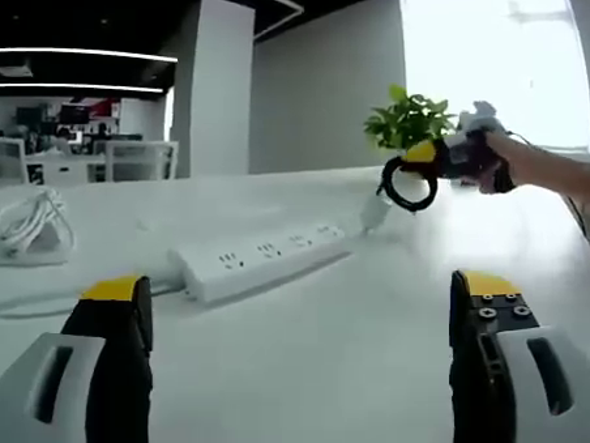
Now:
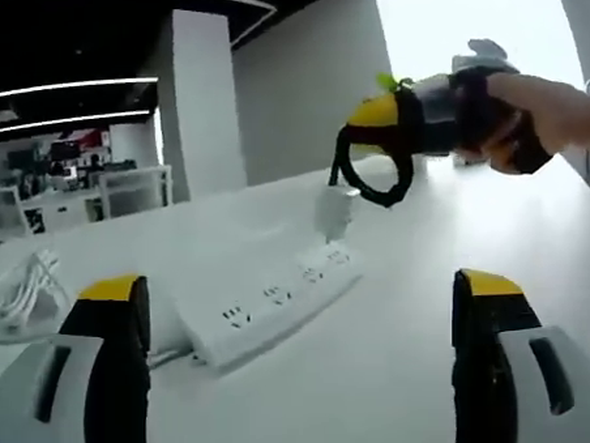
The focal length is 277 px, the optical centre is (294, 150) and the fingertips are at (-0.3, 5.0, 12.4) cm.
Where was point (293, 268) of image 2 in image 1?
[284, 233]
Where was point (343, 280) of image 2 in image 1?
[331, 250]
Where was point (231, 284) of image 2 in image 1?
[226, 236]
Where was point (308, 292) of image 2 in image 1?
[297, 253]
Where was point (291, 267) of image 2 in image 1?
[283, 232]
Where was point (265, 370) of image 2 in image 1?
[255, 311]
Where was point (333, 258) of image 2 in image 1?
[322, 231]
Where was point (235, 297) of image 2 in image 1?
[229, 246]
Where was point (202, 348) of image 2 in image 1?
[195, 285]
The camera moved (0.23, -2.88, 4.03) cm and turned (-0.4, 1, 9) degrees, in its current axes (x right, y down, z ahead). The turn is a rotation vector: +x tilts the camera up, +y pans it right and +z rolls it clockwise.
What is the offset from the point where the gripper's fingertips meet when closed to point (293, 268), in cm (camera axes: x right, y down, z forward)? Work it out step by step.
In image 1: (284, 233)
Lens distortion: too large to triangulate
Depth by eye ≈ 26.4 cm
Right of the camera ≈ -0.2 cm
Down from the camera ≈ 12.0 cm
From the fingertips = (right, down, depth) − fingertips = (-0.2, 12.0, 26.4) − (-0.3, 5.0, 12.4) = (0.1, 7.0, 14.0) cm
Would closing now pinch that exact spot? no
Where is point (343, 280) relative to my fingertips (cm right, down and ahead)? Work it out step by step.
In image 1: (331, 250)
Lens distortion: too large to triangulate
Depth by eye ≈ 26.0 cm
Right of the camera ≈ 5.1 cm
Down from the camera ≈ 13.3 cm
From the fingertips = (right, down, depth) − fingertips = (5.1, 13.3, 26.0) − (-0.3, 5.0, 12.4) = (5.4, 8.3, 13.6) cm
Would closing now pinch that exact spot? no
